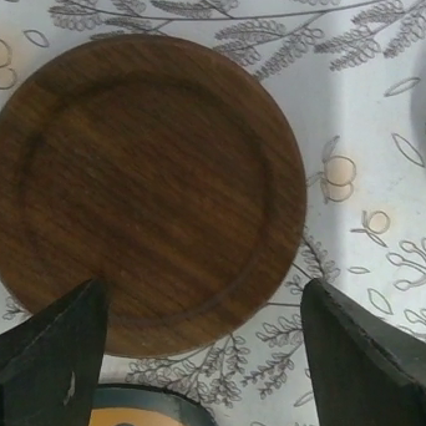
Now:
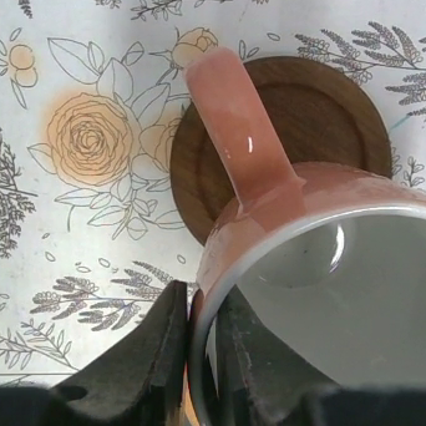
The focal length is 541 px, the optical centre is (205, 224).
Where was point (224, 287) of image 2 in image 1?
moved
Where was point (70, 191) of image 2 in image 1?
out of view
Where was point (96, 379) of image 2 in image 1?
on the gripper
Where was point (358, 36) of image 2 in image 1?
out of view
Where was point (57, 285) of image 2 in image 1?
out of view
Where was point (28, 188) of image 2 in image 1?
out of view
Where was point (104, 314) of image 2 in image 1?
out of view
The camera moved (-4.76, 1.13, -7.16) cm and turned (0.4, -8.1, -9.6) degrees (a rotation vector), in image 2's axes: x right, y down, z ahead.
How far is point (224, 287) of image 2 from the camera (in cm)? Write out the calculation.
In image 1: it moved, so can't triangulate
Depth ≈ 11.7 cm
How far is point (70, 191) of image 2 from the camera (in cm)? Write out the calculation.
In image 1: out of view, so can't triangulate
Depth ≈ 23.3 cm
